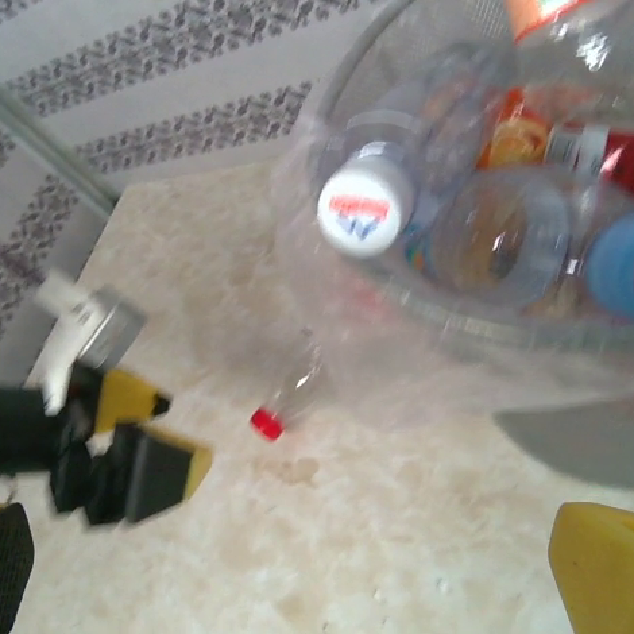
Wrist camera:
Input: What gripper opening do I need for the white cap?
Output: 31 millimeters.
